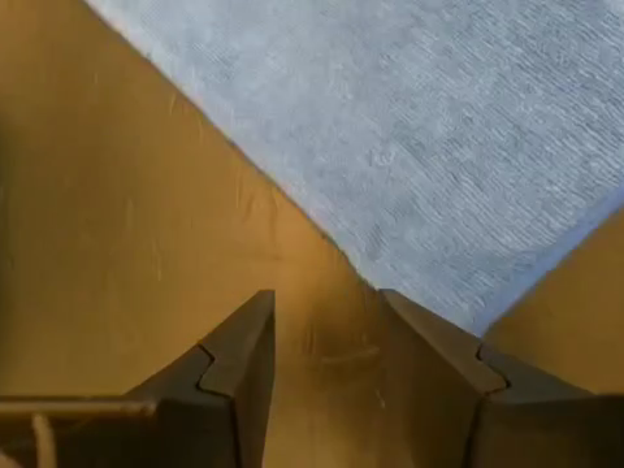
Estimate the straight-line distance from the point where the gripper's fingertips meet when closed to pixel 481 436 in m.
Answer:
0.05

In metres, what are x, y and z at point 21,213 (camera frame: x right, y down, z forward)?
(-0.124, -0.009, 0.172)

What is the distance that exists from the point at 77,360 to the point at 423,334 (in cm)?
14.0

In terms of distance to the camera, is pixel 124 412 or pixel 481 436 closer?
pixel 124 412

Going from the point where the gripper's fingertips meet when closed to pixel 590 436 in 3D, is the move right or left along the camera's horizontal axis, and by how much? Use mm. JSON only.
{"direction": "right", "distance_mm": 23}

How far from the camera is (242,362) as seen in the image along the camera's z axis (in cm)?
6.7

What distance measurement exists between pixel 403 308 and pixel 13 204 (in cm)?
17.1

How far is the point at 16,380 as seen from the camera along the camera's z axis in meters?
0.16

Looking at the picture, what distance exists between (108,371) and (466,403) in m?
0.14

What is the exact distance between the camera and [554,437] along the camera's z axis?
0.05 meters

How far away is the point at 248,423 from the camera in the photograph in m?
0.07

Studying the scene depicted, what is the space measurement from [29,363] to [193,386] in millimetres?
143

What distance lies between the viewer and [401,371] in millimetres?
90

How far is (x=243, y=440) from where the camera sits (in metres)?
0.07

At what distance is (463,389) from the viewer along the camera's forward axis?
6.5 centimetres

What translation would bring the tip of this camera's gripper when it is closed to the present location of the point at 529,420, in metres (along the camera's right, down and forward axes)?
(0.022, 0.002, -0.059)

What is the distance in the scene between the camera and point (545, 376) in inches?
2.55

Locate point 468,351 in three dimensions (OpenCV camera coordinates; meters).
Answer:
(0.027, 0.020, 0.073)

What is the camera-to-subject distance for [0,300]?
0.17 meters

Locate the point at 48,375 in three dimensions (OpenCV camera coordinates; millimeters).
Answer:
(-104, 56, 159)
